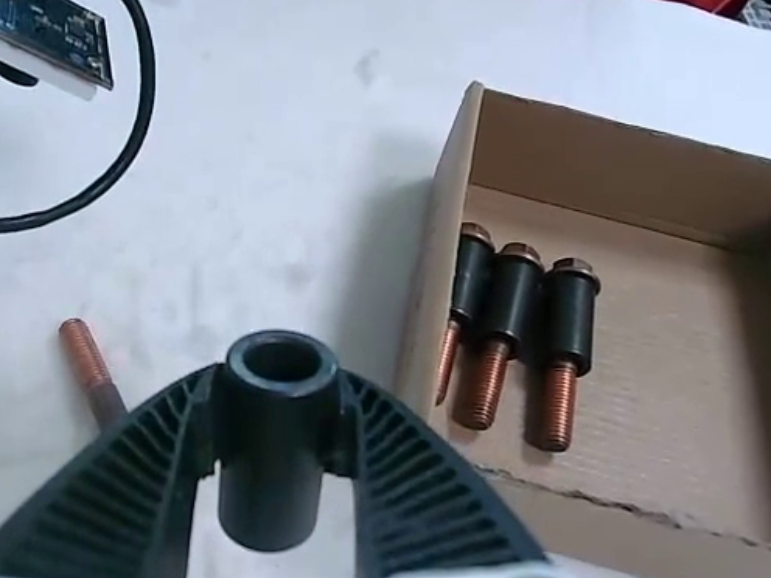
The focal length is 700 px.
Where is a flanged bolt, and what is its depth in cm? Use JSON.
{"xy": [572, 289], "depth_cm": 25.1}
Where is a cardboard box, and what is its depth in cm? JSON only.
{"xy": [666, 491], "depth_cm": 22.9}
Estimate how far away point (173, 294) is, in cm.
25.4
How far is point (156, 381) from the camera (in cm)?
23.2
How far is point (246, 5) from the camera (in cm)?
36.8
